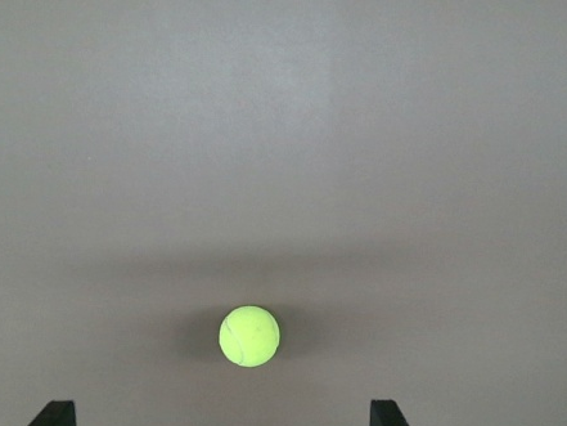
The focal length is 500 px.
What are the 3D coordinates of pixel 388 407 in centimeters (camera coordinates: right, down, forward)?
(3.0, 5.6, 14.3)

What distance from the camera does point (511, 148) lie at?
0.543 meters

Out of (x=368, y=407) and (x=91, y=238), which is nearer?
(x=91, y=238)

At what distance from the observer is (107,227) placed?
20.88 inches

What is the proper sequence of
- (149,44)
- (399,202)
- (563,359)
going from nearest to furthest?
(149,44)
(399,202)
(563,359)

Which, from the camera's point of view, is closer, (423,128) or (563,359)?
(423,128)

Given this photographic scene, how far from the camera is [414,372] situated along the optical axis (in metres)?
0.573

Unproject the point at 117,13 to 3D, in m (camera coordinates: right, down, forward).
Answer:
(-0.169, -0.203, 0.500)

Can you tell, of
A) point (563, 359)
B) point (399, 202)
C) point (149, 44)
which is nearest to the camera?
point (149, 44)

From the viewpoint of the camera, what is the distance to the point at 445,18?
0.519 m

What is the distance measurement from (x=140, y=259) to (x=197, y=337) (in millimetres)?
109

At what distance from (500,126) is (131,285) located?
432mm

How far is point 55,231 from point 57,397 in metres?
0.193

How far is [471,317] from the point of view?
0.568 meters

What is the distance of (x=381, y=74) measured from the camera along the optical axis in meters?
0.524

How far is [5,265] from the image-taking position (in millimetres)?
529

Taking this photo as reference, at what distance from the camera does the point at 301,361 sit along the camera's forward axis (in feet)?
1.852

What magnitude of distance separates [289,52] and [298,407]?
394 millimetres

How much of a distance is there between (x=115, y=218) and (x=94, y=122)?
0.337 feet

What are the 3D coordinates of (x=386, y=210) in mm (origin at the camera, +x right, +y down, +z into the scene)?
(110, -2, 545)

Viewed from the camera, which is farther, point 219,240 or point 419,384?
point 419,384

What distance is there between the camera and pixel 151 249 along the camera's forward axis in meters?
0.537

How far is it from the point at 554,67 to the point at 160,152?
422 mm
